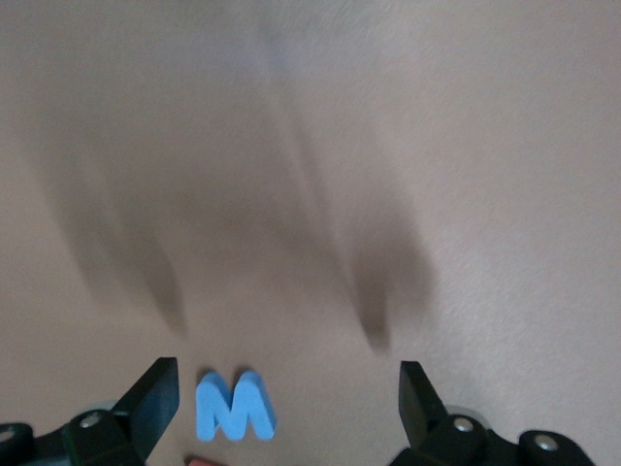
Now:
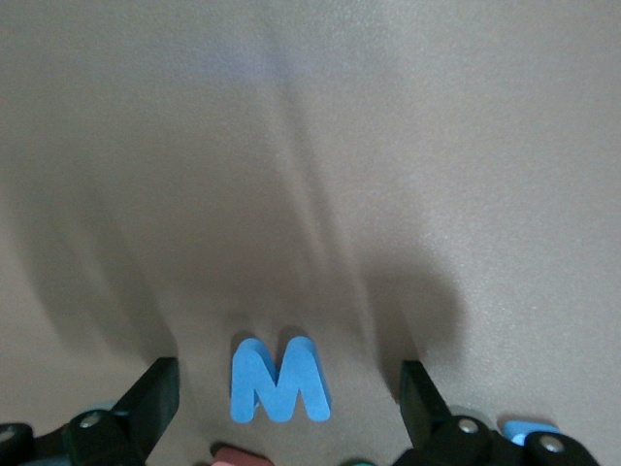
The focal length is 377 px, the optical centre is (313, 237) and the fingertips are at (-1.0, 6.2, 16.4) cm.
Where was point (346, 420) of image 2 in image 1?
[289, 437]
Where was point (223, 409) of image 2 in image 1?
[192, 428]
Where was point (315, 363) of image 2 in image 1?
[259, 393]
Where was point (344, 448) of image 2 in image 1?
[290, 459]
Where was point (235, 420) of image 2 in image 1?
[200, 439]
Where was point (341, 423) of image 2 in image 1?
[284, 440]
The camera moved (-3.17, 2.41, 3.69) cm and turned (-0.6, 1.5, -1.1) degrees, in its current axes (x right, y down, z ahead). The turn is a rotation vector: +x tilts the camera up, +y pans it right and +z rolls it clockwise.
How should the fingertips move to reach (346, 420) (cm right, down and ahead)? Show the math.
In image 1: (289, 437)
Lens distortion: small
Corrected for the turn = (289, 437) rotated by (0.6, -1.5, 1.1) degrees = (275, 432)
Shift in x = 275 - 346 = -71 px
Pixels from centre = 275 - 313 = -38 px
Depth = (focal length * move right - pixels from centre * move ahead) / shift = (377 * (-3.17) - (-38) * 3.69) / (-71) = (-1195.09 - (-140.22)) / (-71) = -1054.87 / (-71) = 14.9 cm
Right of the camera = (x - centre x) * depth / focal length = (346 - 313) * 14.9 / 377 = 1.3 cm
Down from the camera = (y - centre y) * depth / focal length = (420 - 237) * 14.9 / 377 = 7.2 cm
From the fingertips = (right, down, depth) - fingertips = (1.3, 7.2, 14.9) - (-1.0, 6.2, 16.4) = (2.3, 1.0, -1.5) cm
Would the fingertips close on that exact spot? maybe
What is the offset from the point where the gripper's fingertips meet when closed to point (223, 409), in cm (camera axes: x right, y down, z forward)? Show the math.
In image 1: (192, 428)
Lens distortion: small
Corrected for the turn = (192, 428) rotated by (0.6, -1.5, 1.1) degrees = (178, 422)
Shift in x = 178 - 223 = -45 px
Pixels from centre = 178 - 313 = -135 px
Depth = (focal length * move right - pixels from centre * move ahead) / shift = (377 * (-3.17) - (-135) * 3.69) / (-45) = (-1195.09 - (-498.15)) / (-45) = -696.94 / (-45) = 15.5 cm
Right of the camera = (x - centre x) * depth / focal length = (223 - 313) * 15.5 / 377 = -3.7 cm
Down from the camera = (y - centre y) * depth / focal length = (409 - 237) * 15.5 / 377 = 7.1 cm
From the fingertips = (right, down, depth) - fingertips = (-3.7, 7.1, 15.5) - (-1.0, 6.2, 16.4) = (-2.7, 0.9, -0.9) cm
Would the fingertips close on that exact spot? maybe
